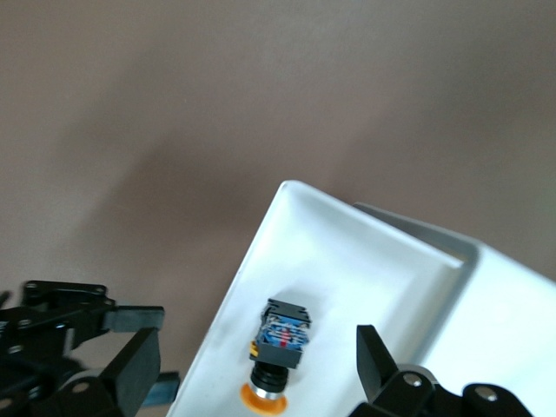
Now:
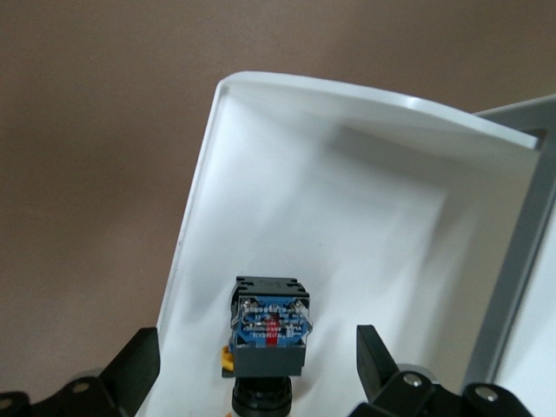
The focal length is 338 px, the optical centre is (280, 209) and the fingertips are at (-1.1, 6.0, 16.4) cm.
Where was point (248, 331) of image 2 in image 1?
[270, 335]
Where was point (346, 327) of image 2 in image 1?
[331, 345]
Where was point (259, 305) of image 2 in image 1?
[280, 321]
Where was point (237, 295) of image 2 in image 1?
[268, 312]
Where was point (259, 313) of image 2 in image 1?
[279, 326]
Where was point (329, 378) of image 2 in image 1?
[314, 376]
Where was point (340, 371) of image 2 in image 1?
[321, 373]
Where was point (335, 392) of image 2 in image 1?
[316, 385]
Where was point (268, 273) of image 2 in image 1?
[288, 300]
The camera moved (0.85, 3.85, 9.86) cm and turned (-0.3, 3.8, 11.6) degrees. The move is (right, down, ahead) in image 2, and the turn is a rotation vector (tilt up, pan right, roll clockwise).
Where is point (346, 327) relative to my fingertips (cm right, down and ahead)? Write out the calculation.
Same point in image 1: (331, 345)
Lens distortion: small, but there's too little parallax to triangulate reliably
Estimated depth ≈ 19.9 cm
Right of the camera = (x - centre x) · depth / focal length = (346 - 280) · 19.9 / 338 = 3.9 cm
Down from the camera = (y - centre y) · depth / focal length = (327 - 209) · 19.9 / 338 = 6.9 cm
Offset = (right, down, depth) - fingertips = (3.9, 6.9, 19.9) - (-1.1, 6.0, 16.4) = (5.0, 0.9, 3.5) cm
Would the fingertips close on that exact spot? no
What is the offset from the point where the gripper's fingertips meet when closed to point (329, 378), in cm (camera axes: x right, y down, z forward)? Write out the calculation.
Same point in image 1: (314, 376)
Lens distortion: small, but there's too little parallax to triangulate reliably
Estimated depth ≈ 20.4 cm
Right of the camera = (x - centre x) · depth / focal length = (329 - 280) · 20.4 / 338 = 3.0 cm
Down from the camera = (y - centre y) · depth / focal length = (378 - 209) · 20.4 / 338 = 10.2 cm
Offset = (right, down, depth) - fingertips = (3.0, 10.2, 20.4) - (-1.1, 6.0, 16.4) = (4.1, 4.2, 4.0) cm
Would the fingertips close on that exact spot? no
